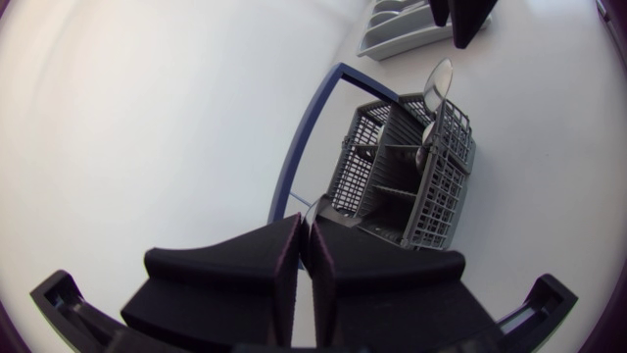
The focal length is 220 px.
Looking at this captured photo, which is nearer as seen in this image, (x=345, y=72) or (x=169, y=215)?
(x=345, y=72)

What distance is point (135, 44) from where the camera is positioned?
0.51 metres

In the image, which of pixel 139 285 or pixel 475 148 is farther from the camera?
pixel 139 285

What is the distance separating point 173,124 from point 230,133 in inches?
7.56

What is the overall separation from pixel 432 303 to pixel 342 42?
35.66 inches

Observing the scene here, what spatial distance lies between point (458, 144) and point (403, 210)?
0.12m

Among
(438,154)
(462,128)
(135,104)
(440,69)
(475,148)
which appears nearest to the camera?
(440,69)

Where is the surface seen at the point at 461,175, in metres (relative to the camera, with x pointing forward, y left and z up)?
(0.203, -0.176, -0.017)

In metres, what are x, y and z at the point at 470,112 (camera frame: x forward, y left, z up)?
(0.258, -0.247, 0.071)

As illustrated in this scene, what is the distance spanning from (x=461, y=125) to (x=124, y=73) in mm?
857

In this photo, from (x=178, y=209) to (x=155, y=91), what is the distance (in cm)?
38.8

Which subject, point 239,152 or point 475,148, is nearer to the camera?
point 475,148

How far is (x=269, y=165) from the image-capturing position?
749 mm

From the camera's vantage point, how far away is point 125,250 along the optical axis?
54.4cm

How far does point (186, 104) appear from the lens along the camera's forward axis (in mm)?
618

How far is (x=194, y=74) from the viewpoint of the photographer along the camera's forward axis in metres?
0.62

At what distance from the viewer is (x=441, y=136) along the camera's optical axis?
0.590ft

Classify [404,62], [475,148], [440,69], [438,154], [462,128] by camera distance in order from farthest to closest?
[404,62], [475,148], [462,128], [438,154], [440,69]

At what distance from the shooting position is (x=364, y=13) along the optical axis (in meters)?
0.71

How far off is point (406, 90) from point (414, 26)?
7.07 inches

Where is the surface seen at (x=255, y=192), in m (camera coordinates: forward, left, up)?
(0.735, 0.166, -0.111)

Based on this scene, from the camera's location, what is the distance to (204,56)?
0.62 meters

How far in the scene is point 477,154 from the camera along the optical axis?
9.14 inches
